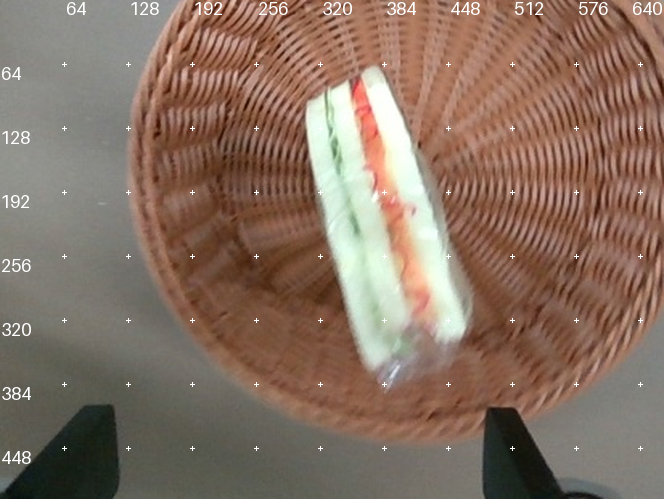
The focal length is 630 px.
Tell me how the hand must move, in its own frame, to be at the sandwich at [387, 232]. right 2.9 cm; up 2.5 cm; forward 12.2 cm
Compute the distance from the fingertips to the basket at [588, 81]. about 25.5 cm
